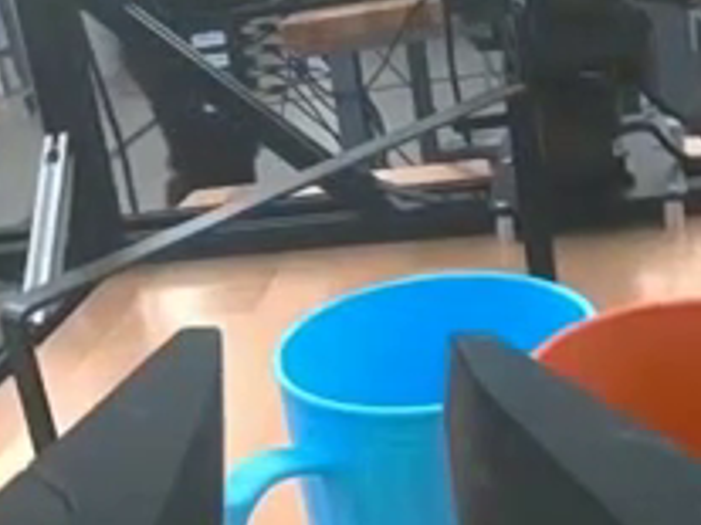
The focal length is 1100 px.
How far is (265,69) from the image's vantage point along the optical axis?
2147 mm

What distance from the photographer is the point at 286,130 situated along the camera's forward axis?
780mm

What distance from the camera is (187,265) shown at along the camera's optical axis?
817 millimetres

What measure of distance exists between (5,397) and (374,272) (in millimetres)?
252

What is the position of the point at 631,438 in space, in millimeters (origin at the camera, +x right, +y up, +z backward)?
(21, -13, -87)

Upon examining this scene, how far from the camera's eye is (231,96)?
2.555 ft

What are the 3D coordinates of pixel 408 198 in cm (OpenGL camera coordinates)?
(3.8, 4.6, -79.5)

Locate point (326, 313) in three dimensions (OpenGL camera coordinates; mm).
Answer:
(-8, -15, -325)

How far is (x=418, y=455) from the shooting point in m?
0.26

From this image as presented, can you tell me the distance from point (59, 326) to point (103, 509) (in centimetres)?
69.4

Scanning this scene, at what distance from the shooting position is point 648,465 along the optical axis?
82 millimetres

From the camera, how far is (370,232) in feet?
2.61

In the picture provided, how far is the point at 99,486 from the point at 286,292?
0.66 meters

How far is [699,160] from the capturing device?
31.22 inches

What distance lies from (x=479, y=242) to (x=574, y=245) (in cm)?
6.5

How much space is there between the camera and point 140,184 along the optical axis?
0.89 meters
